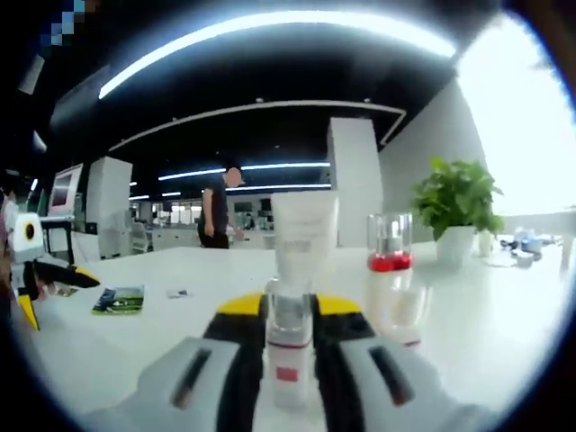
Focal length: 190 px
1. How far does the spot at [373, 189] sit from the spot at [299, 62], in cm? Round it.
209
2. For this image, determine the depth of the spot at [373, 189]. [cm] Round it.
269
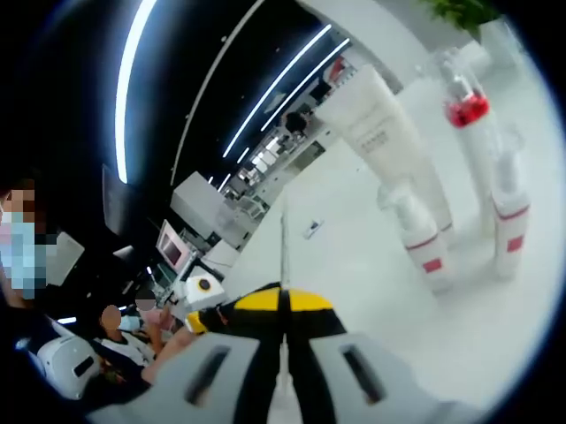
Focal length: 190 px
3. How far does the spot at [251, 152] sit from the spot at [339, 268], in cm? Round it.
549
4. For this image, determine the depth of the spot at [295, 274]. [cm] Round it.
37
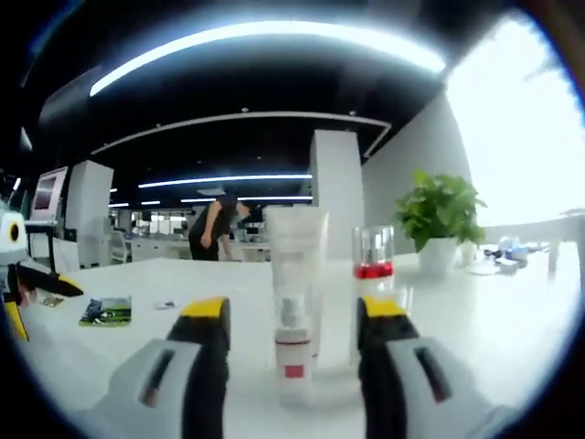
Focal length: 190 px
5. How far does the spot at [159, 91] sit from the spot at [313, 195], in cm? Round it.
293
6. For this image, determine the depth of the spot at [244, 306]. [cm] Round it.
40
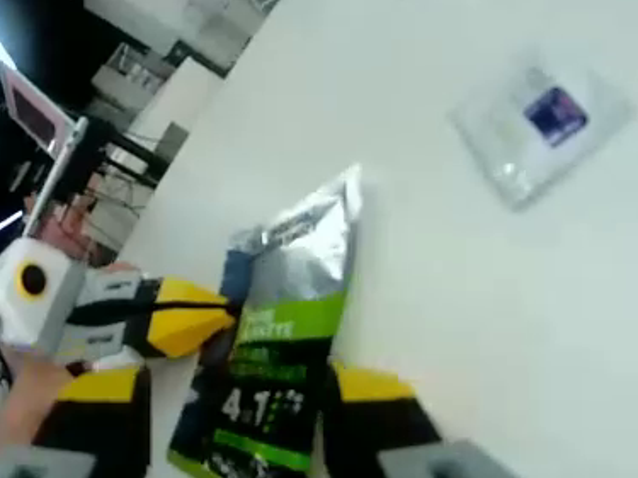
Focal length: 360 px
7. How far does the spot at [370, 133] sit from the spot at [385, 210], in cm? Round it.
6
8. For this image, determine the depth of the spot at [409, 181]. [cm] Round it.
16
